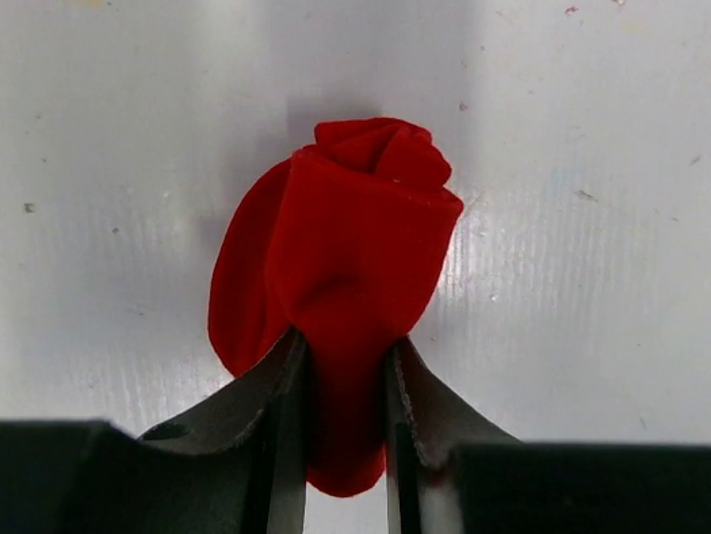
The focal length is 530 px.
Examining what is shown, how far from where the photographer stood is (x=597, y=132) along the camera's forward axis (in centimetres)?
16.3

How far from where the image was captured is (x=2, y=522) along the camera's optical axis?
0.103 feet

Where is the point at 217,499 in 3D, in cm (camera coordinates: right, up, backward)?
(-1.5, -2.6, -5.8)

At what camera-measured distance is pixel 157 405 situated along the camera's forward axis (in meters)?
0.163

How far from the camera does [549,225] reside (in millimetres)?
167

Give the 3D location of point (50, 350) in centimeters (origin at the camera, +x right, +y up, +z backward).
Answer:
(-8.8, -2.4, -15.5)

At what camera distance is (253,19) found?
14.4 cm

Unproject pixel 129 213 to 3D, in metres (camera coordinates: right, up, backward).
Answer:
(-0.063, 0.015, -0.150)

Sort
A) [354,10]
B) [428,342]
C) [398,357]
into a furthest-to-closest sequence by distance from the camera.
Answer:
1. [428,342]
2. [354,10]
3. [398,357]

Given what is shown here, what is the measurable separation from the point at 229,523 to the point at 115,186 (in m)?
0.112

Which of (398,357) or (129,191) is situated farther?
(129,191)

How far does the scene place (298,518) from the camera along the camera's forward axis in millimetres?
120

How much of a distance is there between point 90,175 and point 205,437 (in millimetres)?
102

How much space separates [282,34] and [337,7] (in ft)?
0.056

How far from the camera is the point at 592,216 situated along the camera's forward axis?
16.8 centimetres

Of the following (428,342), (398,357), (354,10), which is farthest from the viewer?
(428,342)

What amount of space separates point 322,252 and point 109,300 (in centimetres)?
7.5

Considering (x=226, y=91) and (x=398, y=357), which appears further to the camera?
(x=226, y=91)

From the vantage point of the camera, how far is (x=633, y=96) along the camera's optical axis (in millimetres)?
162

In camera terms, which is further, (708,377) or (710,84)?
(708,377)

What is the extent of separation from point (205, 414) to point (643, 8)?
0.167m

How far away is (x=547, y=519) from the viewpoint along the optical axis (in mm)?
30

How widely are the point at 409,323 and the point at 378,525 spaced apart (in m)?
0.096
